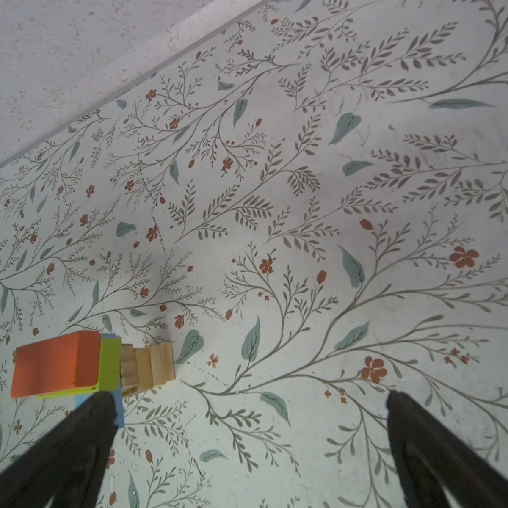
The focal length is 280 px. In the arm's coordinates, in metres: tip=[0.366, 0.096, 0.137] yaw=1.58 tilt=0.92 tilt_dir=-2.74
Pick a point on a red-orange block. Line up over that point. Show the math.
Red-orange block: pixel (55, 364)
Where the gripper would land: (327, 384)
Error right in the picture: about -0.136 m
Error up in the picture: about 0.012 m
Picture right, in the arm's axes = (cos(yaw), sin(yaw)) = (cos(1.58), sin(1.58)) = (-0.009, 1.000)
Picture up, in the arm's axes = (-sin(yaw), cos(yaw)) = (-1.000, -0.009)
Move = error right * picture right + error up * picture up = -0.136 * (-0.009, 1.000) + 0.012 * (-1.000, -0.009) = (-0.011, -0.136) m
New position = tip + move = (0.366, 0.096) + (-0.011, -0.136) = (0.355, -0.040) m
Length of the move = sqrt((-0.011)^2 + (-0.136)^2) = 0.136 m
Lined up already (within 0.02 m)? 0.136 >= 0.02, so no
